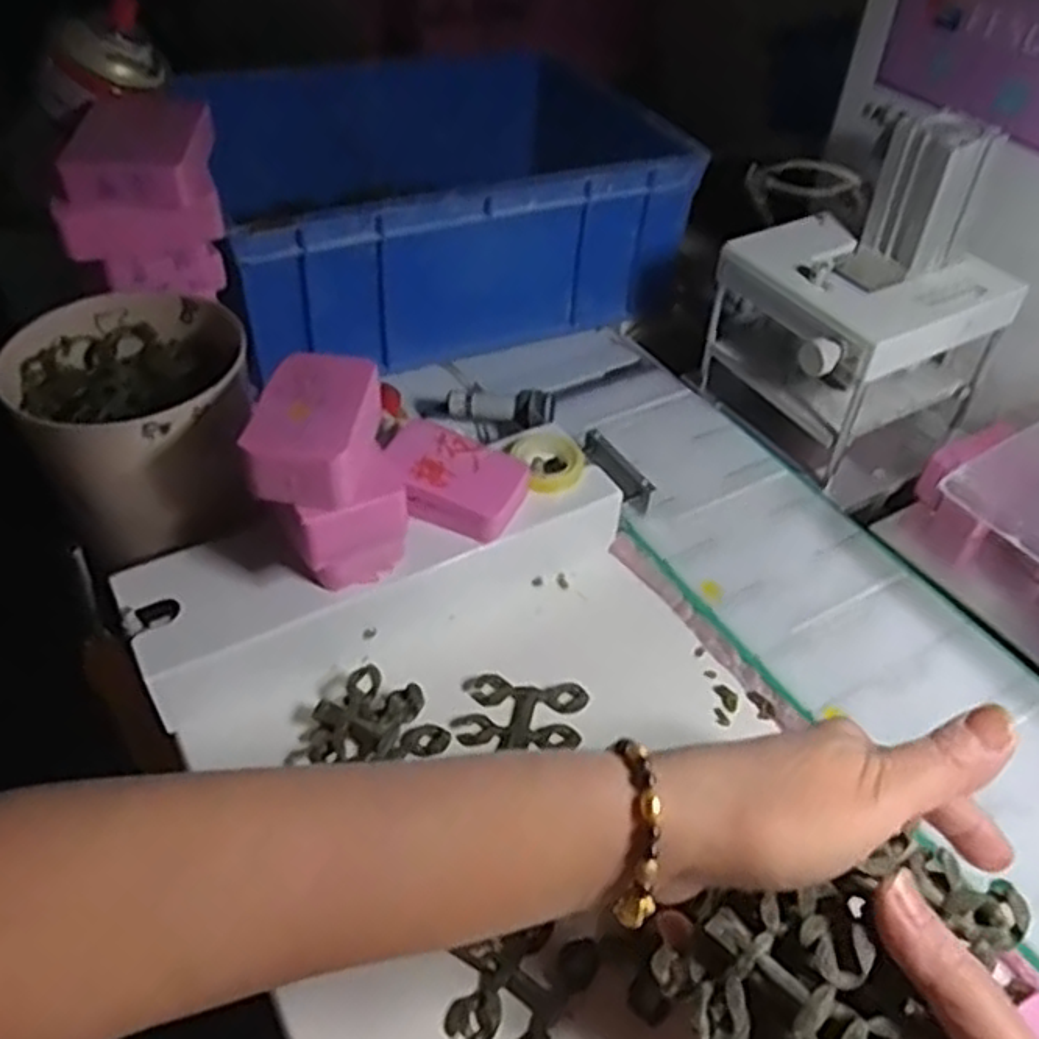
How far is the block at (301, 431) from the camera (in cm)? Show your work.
Opposite edges: (309, 353), (310, 508)
True size ≈ 6.9 cm
Apparent size = √((310 - 309)² + (508 - 353)²) = 155 px
Focal length ≈ 910 px
Depth = focal length × true size / apparent size = 910 × 6.9 / 155 = 40.5 cm
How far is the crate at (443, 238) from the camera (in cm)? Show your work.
Opposite edges: (218, 194), (709, 160)
True size ≈ 37.2 cm
Apparent size = √((709 - 218)² + (194 - 160)²) = 492 px
Depth = focal length × true size / apparent size = 910 × 37.2 / 492 = 68.8 cm
